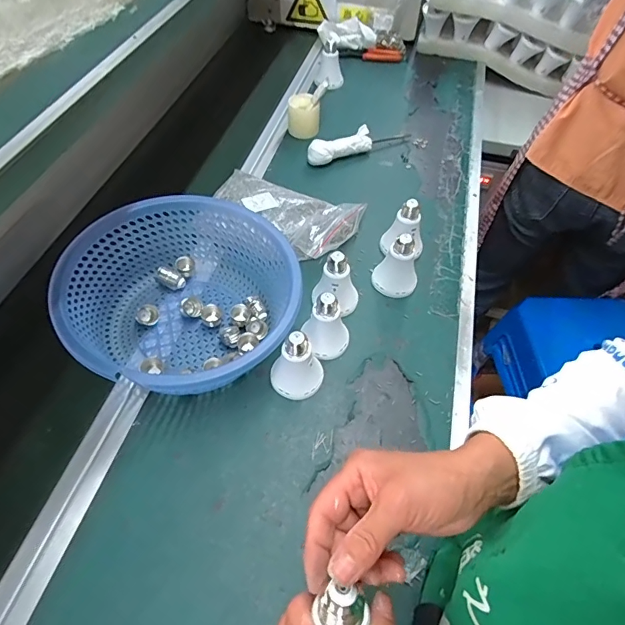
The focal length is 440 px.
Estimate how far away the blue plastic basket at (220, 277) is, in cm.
55.8
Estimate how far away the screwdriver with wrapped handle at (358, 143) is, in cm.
83.9
